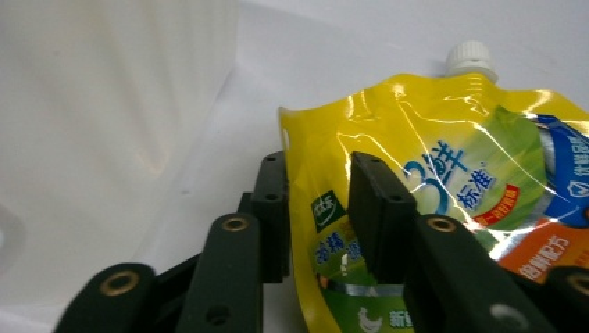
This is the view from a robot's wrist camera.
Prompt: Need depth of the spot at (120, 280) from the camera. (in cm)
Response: 5.2cm.

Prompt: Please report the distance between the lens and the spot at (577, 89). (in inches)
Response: 6.9in.

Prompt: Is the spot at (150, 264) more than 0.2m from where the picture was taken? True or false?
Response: False.

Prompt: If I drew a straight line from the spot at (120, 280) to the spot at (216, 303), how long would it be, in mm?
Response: 19mm.

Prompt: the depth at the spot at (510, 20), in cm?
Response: 20.6cm.

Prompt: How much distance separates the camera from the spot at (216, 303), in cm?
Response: 4.7cm.

